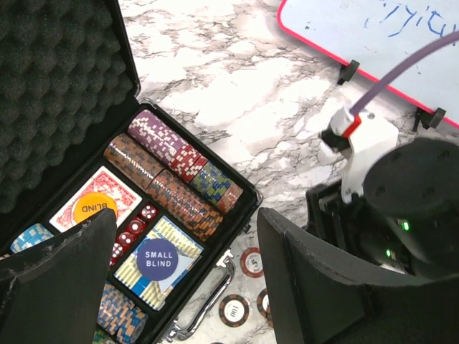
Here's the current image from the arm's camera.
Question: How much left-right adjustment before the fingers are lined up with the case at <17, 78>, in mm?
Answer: left 143 mm

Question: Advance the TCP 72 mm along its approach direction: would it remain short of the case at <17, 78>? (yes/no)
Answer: yes

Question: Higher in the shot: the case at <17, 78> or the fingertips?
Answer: the case at <17, 78>

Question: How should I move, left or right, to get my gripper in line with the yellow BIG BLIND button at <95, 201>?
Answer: left

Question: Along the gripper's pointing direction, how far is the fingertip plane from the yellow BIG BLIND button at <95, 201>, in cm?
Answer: about 13.1 cm

